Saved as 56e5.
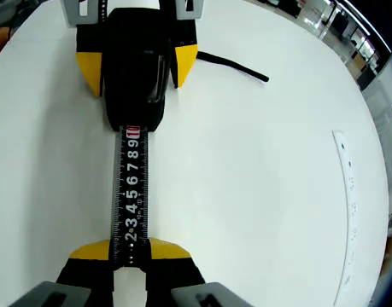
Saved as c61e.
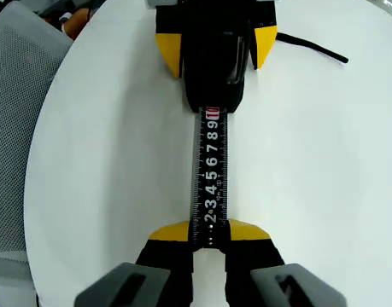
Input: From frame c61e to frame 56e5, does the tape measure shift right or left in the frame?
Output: Left.
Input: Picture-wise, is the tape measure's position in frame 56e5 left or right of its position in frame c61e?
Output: Left.
